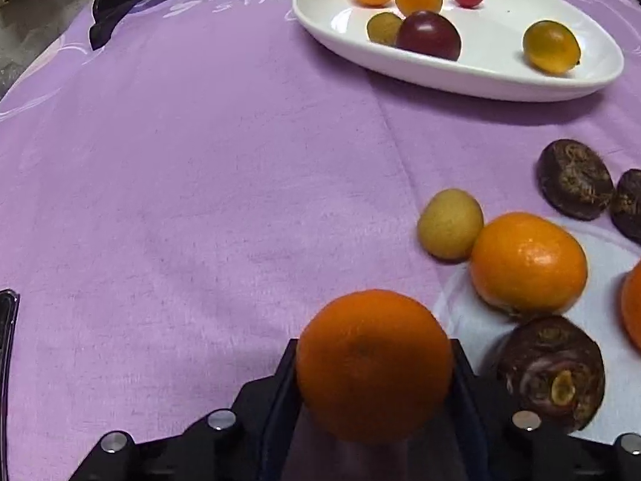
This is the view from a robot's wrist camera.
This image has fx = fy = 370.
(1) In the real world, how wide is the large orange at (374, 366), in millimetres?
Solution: To grasp the large orange at (374, 366), the gripper must open about 43 millimetres.
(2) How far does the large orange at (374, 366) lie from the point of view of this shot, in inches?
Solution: In this image, the depth of the large orange at (374, 366) is roughly 3.6 inches.
